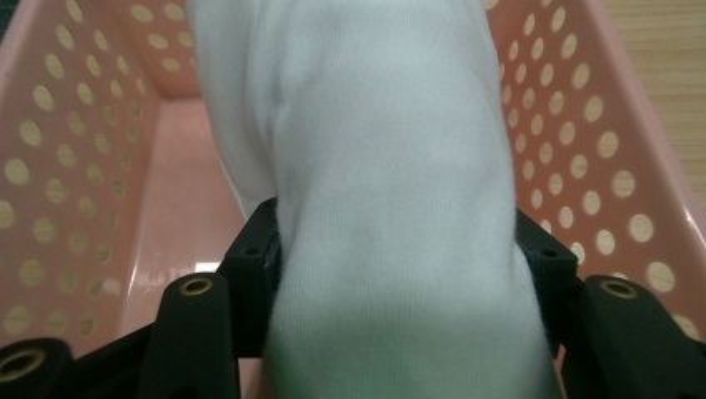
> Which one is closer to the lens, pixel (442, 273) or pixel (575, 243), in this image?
pixel (442, 273)
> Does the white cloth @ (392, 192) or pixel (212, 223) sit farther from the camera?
pixel (212, 223)
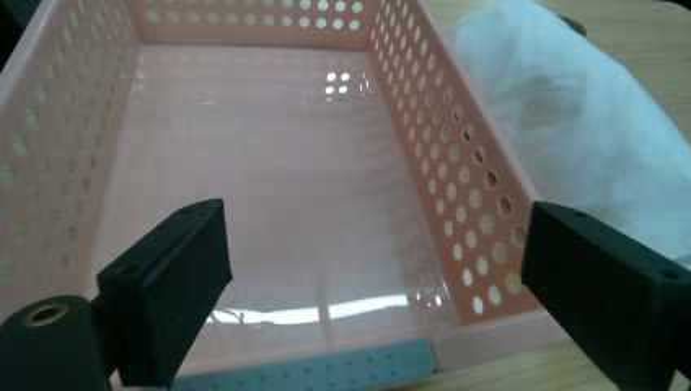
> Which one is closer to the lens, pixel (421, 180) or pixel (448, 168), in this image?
pixel (448, 168)
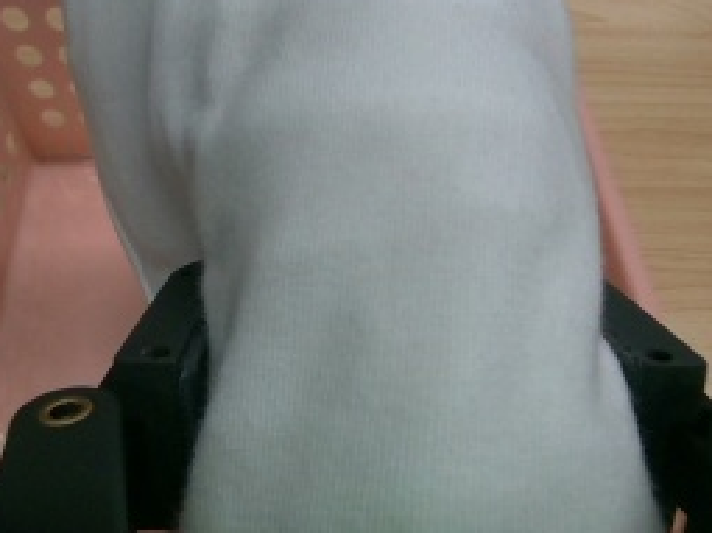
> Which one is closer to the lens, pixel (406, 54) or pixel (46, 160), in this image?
pixel (406, 54)
